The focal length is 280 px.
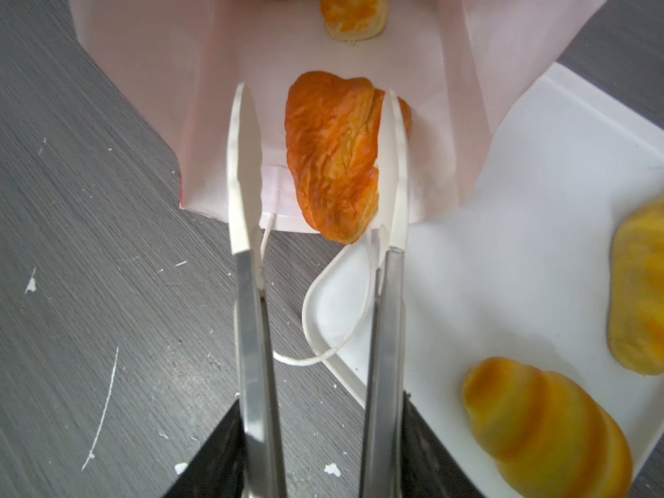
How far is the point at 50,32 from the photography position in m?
0.294

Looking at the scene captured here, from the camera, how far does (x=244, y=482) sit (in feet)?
0.219

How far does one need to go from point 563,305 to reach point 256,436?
0.236 metres

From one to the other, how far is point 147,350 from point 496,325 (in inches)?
10.39

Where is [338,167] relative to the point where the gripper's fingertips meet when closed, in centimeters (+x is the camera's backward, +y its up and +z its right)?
(-7.7, 9.8, 0.8)

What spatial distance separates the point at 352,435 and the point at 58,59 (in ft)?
1.441

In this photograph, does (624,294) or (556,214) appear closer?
(624,294)

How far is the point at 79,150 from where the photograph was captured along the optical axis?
257 millimetres

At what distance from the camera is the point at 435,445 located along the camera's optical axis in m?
0.068

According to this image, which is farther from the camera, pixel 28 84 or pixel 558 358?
pixel 28 84

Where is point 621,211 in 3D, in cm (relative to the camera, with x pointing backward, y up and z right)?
(-22.6, 2.7, 22.6)

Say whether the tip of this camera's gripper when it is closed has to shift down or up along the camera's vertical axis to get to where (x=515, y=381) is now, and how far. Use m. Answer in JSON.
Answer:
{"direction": "down", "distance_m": 0.024}

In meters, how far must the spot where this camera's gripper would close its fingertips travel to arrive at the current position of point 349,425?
0.123

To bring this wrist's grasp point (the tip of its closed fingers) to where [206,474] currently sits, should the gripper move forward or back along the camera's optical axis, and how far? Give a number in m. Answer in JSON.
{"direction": "back", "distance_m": 0.035}

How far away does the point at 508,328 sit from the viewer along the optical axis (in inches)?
8.17

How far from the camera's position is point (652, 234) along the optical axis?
192mm

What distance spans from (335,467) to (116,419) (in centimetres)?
16.4

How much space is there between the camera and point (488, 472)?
18.7 centimetres

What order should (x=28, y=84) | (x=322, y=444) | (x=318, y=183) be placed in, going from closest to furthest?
(x=318, y=183) → (x=322, y=444) → (x=28, y=84)

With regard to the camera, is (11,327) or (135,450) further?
(11,327)

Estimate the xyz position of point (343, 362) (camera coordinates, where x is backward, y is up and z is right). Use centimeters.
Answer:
(-20.4, -7.8, 0.8)

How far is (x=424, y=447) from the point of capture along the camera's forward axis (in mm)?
68

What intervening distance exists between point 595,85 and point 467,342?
9.75 inches

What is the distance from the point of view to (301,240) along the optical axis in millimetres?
230

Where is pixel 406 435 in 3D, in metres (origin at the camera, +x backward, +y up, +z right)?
(-0.076, -0.047, 0.020)

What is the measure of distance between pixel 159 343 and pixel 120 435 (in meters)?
0.064

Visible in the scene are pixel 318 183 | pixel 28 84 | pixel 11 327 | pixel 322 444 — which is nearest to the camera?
pixel 318 183
